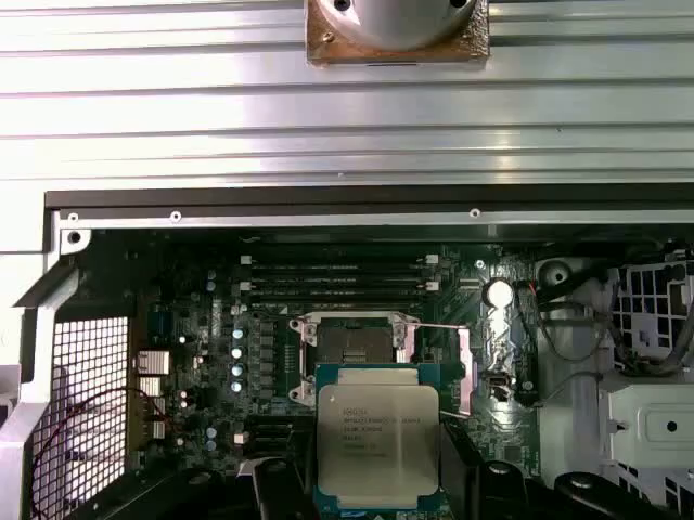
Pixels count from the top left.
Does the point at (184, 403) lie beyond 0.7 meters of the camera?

No

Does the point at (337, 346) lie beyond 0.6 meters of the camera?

No

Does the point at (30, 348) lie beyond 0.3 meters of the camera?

No

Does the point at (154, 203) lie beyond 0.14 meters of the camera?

Yes

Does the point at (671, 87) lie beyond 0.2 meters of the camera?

Yes

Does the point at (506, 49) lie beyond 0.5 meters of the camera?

No

